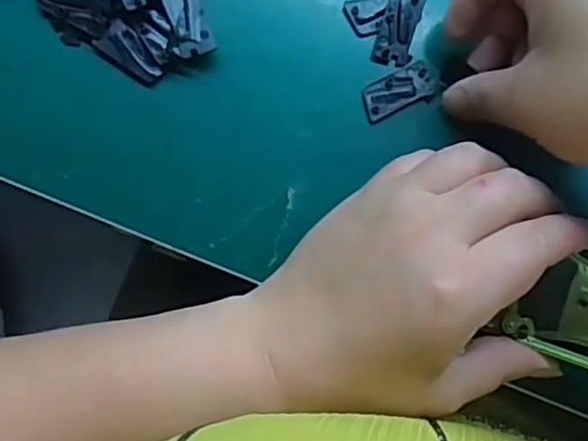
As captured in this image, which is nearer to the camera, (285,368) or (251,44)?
(285,368)

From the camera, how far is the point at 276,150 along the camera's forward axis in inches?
12.00

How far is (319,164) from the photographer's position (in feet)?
0.998

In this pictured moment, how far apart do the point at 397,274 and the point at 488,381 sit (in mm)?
68

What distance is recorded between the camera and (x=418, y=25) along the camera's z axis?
0.309 meters

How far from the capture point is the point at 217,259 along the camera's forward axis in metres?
0.298

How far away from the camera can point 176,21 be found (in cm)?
29.7

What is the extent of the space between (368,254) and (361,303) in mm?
19

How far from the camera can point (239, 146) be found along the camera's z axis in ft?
1.001

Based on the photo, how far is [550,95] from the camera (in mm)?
240

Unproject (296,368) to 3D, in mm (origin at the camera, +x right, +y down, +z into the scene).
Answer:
(1, 56, 244)

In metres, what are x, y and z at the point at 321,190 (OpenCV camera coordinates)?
(0.013, -0.014, 0.303)

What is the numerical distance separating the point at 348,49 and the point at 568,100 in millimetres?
111

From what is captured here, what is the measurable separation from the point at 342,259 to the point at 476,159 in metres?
0.066

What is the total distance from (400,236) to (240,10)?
5.50 inches

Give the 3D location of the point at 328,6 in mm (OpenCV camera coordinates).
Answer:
(17, -100, 310)

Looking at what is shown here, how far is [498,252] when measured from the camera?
9.13 inches

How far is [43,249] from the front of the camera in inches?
38.35

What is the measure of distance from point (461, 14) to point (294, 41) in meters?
0.077

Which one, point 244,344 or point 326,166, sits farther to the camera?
point 326,166

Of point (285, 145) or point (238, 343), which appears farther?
point (285, 145)
